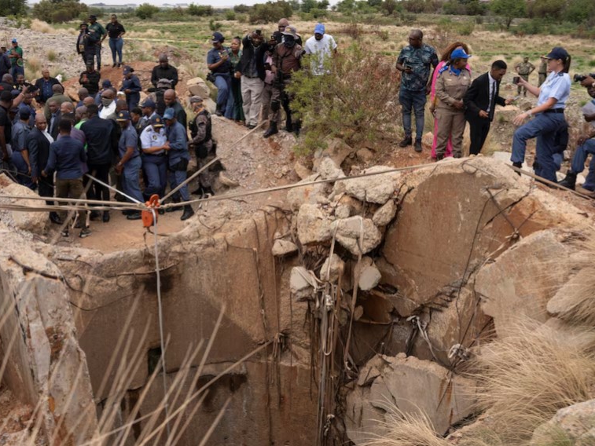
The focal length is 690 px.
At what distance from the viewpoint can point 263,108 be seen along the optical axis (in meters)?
11.5

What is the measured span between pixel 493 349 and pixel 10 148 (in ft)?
25.7

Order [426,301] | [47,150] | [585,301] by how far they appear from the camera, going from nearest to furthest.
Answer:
[585,301] < [426,301] < [47,150]

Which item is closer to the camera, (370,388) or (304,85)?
(370,388)

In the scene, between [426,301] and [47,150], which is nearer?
[426,301]

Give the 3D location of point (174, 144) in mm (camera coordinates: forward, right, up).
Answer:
(9948, -1799, 1151)

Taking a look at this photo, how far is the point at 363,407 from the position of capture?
8.40 metres

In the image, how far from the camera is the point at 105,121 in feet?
31.1

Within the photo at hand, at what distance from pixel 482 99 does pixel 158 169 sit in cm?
472

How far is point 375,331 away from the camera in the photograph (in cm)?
834

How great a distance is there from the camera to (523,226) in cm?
660

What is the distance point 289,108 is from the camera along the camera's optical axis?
10.9m

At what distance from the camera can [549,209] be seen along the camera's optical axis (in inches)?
251

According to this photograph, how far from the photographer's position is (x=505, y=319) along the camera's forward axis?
631 cm

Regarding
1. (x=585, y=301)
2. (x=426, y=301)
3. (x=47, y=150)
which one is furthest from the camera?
(x=47, y=150)

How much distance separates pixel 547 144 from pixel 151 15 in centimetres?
4961

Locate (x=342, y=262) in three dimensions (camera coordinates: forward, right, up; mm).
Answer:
(7684, 500, -444)

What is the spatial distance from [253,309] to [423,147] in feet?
11.4

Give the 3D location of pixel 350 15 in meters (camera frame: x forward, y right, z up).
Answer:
(51.87, 3.97, 15.69)

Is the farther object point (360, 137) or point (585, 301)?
point (360, 137)

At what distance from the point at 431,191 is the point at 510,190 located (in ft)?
2.90

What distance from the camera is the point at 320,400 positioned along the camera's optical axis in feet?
27.2

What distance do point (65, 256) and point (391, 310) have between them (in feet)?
12.3
